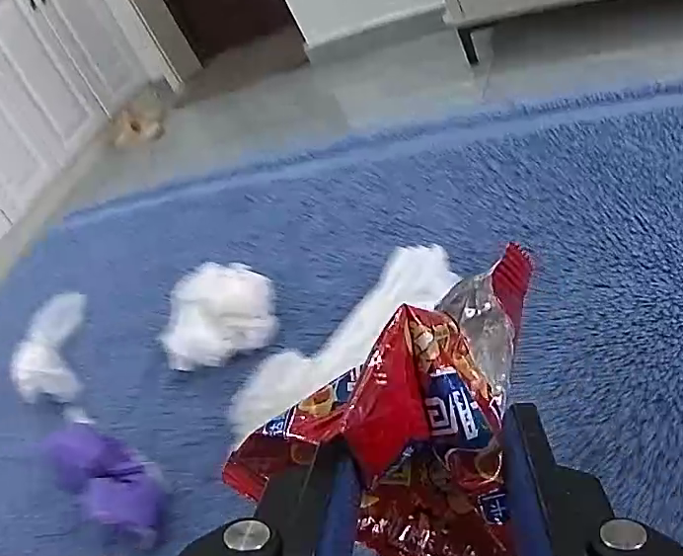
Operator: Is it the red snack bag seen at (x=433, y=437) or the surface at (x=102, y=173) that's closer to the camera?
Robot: the red snack bag seen at (x=433, y=437)
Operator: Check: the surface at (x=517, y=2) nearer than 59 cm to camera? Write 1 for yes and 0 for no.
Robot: 0
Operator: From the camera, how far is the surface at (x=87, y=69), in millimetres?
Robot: about 2455 mm
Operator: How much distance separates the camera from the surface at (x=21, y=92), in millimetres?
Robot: about 2161 mm
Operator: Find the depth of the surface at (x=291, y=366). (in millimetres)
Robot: about 226 mm
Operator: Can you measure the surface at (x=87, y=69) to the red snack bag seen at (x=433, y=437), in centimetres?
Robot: about 279.3 cm
